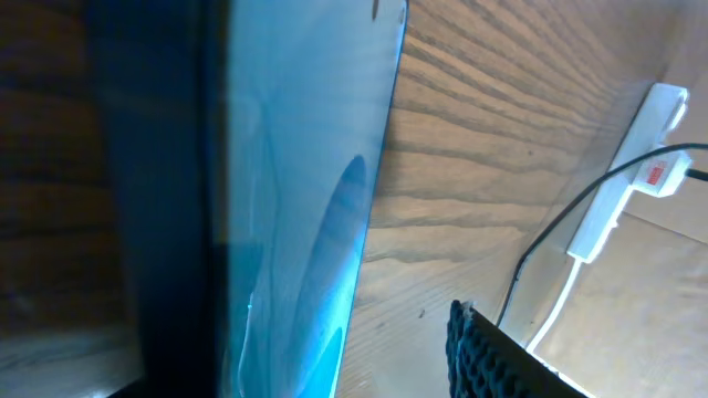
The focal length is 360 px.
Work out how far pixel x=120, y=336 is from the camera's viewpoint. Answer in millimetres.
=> 70 mm.
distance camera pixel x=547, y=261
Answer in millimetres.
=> 362 mm.
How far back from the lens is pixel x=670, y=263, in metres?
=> 0.645 m.
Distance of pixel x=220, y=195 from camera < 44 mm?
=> No.
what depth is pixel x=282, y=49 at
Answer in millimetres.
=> 68 mm.
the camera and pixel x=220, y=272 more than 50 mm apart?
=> Yes.
